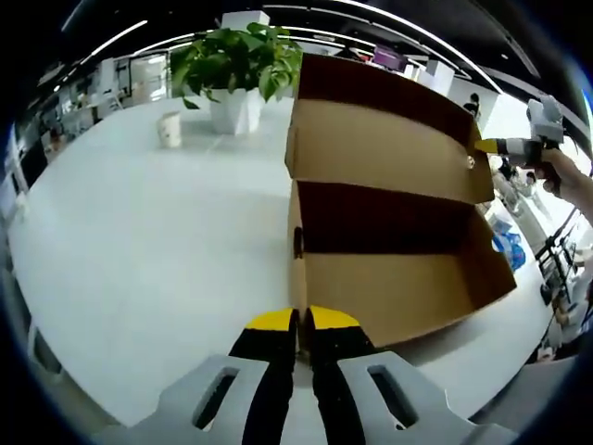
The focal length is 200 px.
What's the distance to the potted plant at column 239, row 65 from the camera position, in inches? Answer in JSON. -> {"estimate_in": 11.7}
What's the depth of the small paper cup at column 170, row 129 in this frame, in inches? Answer in JSON. -> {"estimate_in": 13.6}
Please determine how far apart the potted plant at column 239, row 65 and point column 368, row 325 are. Answer in inches. Answer in JSON. -> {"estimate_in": 19.6}
Can you tell how far point column 368, row 325 is from the camera, in inches? Answer in JSON. -> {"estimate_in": 7.0}
